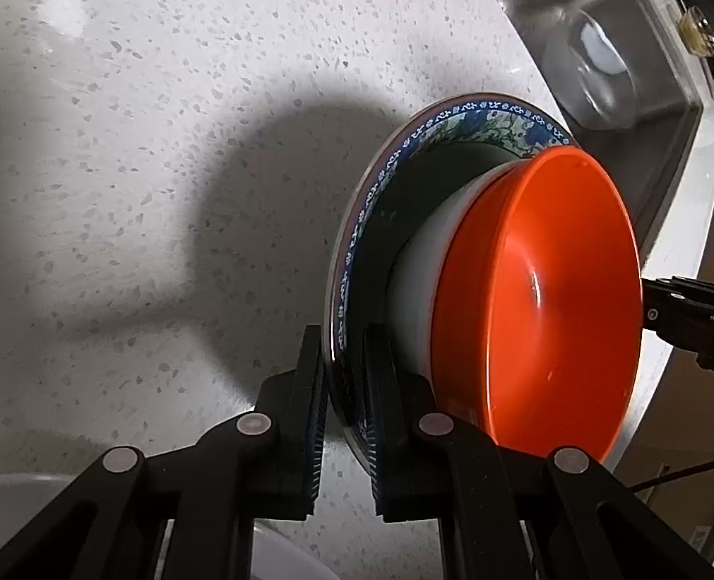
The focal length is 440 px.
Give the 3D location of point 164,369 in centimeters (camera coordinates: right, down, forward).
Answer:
(-6.9, 3.0, 14.5)

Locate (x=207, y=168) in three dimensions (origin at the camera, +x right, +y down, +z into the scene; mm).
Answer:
(-58, -46, 158)

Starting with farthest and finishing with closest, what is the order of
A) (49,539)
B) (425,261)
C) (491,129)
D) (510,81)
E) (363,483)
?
(510,81) > (363,483) > (491,129) > (425,261) > (49,539)

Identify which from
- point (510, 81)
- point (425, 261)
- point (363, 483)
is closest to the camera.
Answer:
point (425, 261)

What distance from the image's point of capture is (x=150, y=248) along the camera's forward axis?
0.477 ft

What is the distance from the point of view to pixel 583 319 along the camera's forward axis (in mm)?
163

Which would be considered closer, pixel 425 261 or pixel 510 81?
pixel 425 261

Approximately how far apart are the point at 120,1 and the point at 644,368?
1.537 feet

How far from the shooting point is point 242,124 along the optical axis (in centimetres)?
16.6

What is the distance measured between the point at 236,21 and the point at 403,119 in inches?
3.83

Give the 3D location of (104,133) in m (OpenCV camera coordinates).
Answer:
(-0.095, -0.056, 0.136)

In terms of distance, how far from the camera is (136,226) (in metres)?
0.14

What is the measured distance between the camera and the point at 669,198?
0.47 metres

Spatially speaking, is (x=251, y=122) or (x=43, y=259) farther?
(x=251, y=122)

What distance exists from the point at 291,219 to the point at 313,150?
0.110 feet

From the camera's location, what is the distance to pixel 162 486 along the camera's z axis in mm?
68

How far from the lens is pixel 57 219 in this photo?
0.13m

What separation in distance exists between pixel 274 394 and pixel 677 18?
4.395 feet

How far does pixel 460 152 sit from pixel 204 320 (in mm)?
111

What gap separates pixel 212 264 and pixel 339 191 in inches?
2.56

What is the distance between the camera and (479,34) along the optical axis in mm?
252

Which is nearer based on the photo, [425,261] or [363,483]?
[425,261]

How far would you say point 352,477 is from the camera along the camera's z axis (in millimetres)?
181
